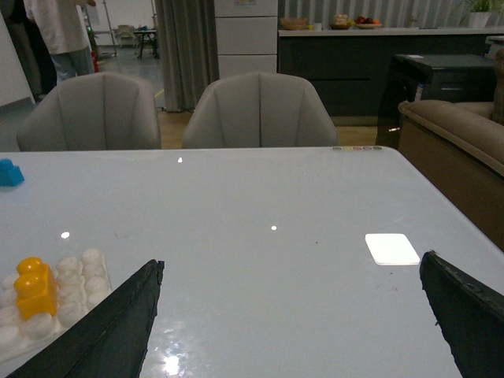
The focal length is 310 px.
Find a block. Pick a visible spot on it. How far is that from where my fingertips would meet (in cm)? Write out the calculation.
Where the fingertips would meet: at (276, 263), depth ≈ 10.0 cm
Block: at (34, 287), depth ≈ 35.9 cm
Forward = object depth - fingertip depth = 35.9 - 10.0 = 25.9 cm
Right of the fingertips ≈ -26.0 cm
Down from the fingertips ≈ 8.7 cm
Total distance = sqrt(forward^2 + right^2 + down^2) = sqrt(25.9^2 + (-26.0)^2 + 8.7^2) = 37.7 cm
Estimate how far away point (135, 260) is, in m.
0.50
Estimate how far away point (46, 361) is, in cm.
6.2
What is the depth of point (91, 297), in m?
0.39
